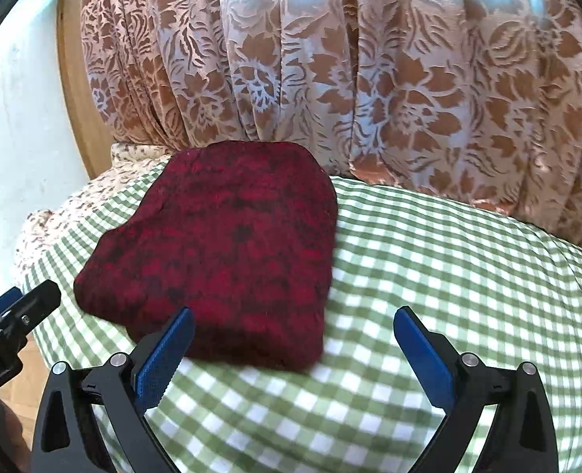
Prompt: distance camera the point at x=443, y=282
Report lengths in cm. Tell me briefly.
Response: The point at x=443, y=282 lies at roughly 24.3 centimetres from the camera.

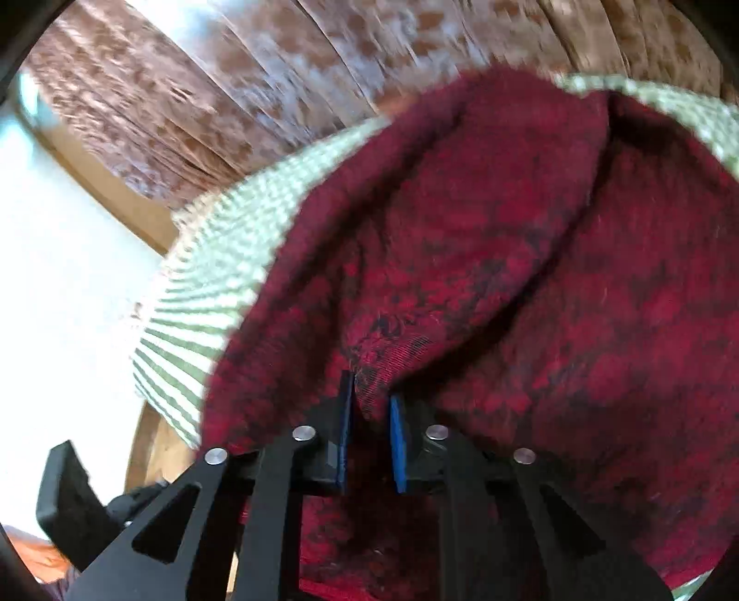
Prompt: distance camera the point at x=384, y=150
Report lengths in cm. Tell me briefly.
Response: The point at x=384, y=150 lies at roughly 22.2 centimetres from the camera.

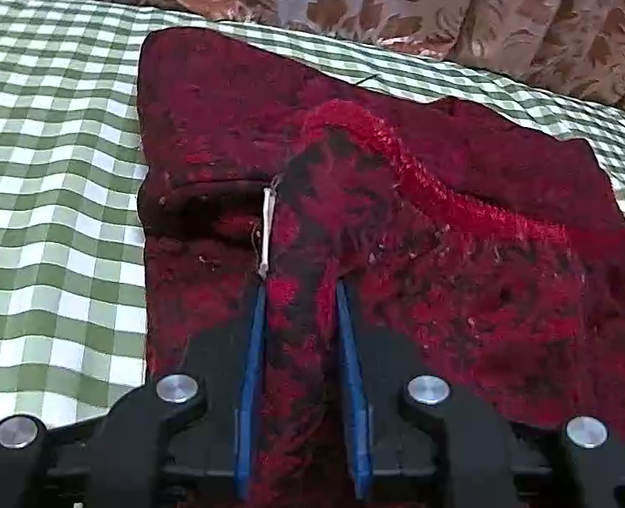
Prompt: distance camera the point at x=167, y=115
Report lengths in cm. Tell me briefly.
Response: The point at x=167, y=115 lies at roughly 28.9 centimetres from the camera.

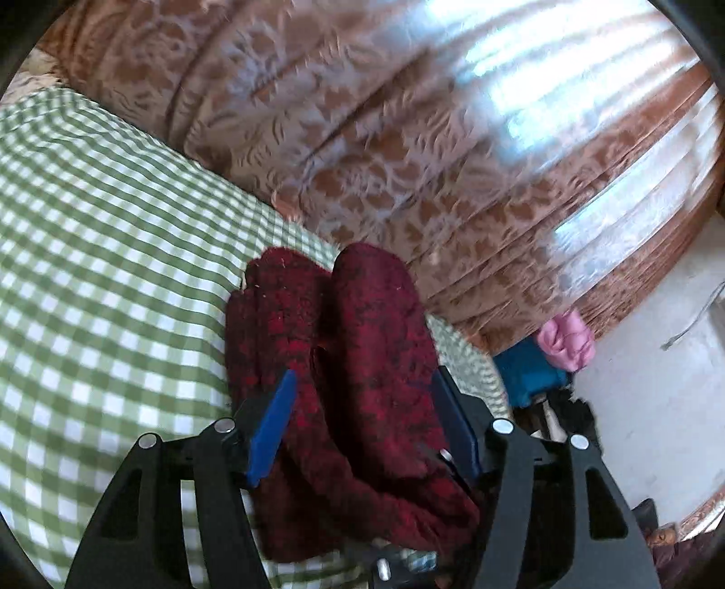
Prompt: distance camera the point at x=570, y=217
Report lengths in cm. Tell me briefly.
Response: The point at x=570, y=217 lies at roughly 49.3 centimetres from the camera.

